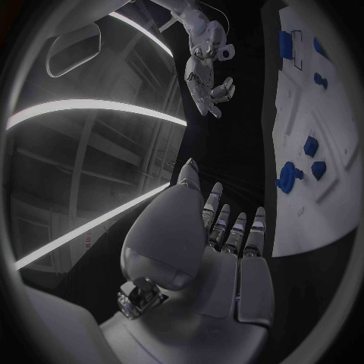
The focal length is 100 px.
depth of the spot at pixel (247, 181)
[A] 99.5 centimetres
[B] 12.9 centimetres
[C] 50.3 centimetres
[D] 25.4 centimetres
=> [A]
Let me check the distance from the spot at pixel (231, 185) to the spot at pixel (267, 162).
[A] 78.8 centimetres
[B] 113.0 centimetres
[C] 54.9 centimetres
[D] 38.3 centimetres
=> [A]
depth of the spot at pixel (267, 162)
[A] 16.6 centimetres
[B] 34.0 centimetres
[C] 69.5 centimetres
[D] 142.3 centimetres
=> [B]
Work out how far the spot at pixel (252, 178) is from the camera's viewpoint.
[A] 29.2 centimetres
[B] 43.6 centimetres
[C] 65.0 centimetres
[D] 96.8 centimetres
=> [D]
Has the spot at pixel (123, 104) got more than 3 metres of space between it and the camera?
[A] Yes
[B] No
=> [B]
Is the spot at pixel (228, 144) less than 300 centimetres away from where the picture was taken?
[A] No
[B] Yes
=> [B]
